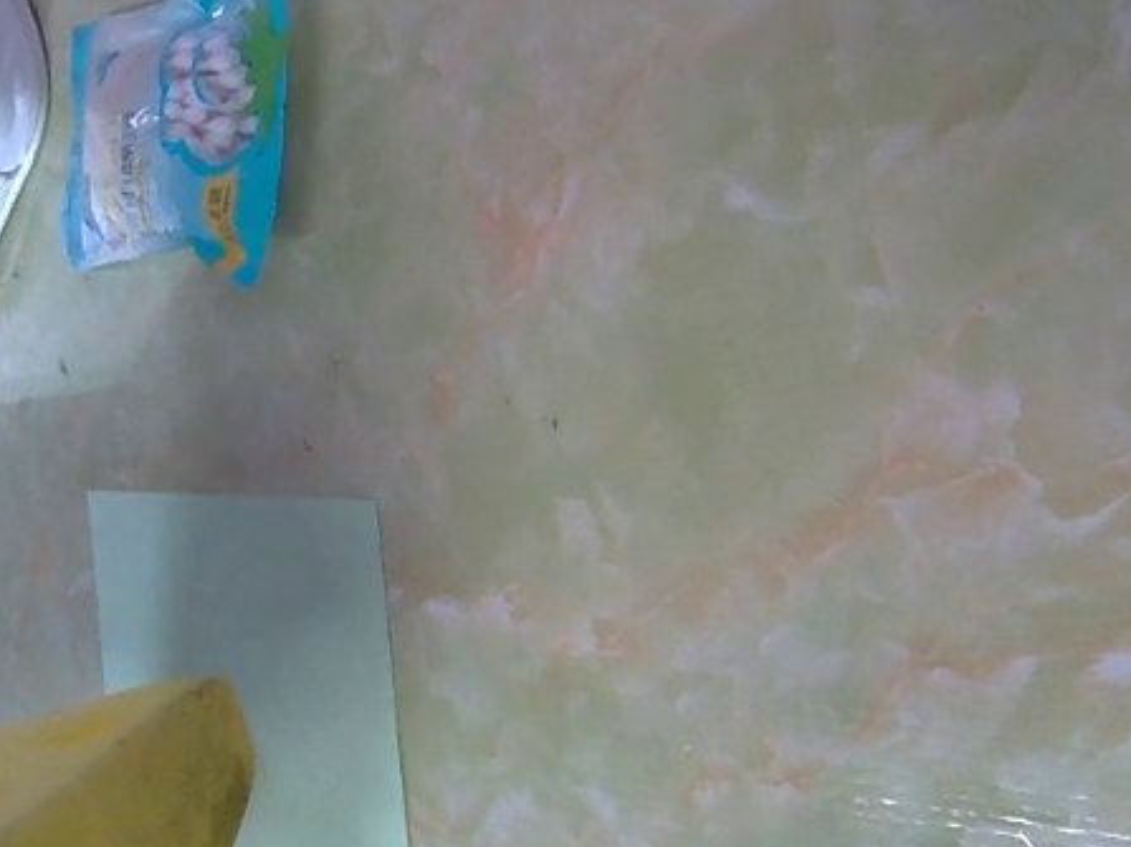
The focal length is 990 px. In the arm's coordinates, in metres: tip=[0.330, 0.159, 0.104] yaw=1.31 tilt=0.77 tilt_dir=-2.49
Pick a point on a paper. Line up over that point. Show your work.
Paper: at (256, 590)
Where the gripper would land: (1064, 535)
Gap right in the picture ≈ -0.262 m
Gap up in the picture ≈ -0.045 m
Picture right, in the arm's axes = (cos(yaw), sin(yaw)) = (cos(1.31), sin(1.31)) = (0.258, 0.966)
Picture up, in the arm's axes = (-sin(yaw), cos(yaw)) = (-0.966, 0.258)
Move = gap right · picture right + gap up · picture up = -0.262 · (0.258, 0.966) + (-0.045) · (-0.966, 0.258) = (-0.024, -0.265) m
Target = tip + move = (0.330, 0.159) + (-0.024, -0.265) = (0.306, -0.106) m
Distance to move = √((-0.024)² + (-0.265)²) = 0.266 m
Lined up before moving (within 0.02 m)? 0.266 ≥ 0.02, so no
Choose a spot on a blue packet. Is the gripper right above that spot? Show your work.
Blue packet: at (183, 72)
Where the gripper would land: (1064, 535)
Gap right in the picture ≈ -0.254 m
Gap up in the picture ≈ 0.119 m
Picture right, in the arm's axes = (cos(yaw), sin(yaw)) = (cos(1.31), sin(1.31)) = (0.258, 0.966)
Picture up, in the arm's axes = (-sin(yaw), cos(yaw)) = (-0.966, 0.258)
Move = gap right · picture right + gap up · picture up = -0.254 · (0.258, 0.966) + 0.119 · (-0.966, 0.258) = (-0.180, -0.215) m
Target = tip + move = (0.330, 0.159) + (-0.180, -0.215) = (0.150, -0.056) m
Distance to move = √((-0.180)² + (-0.215)²) = 0.280 m
Lined up (within 0.02 m)? 0.280 ≥ 0.02, so no
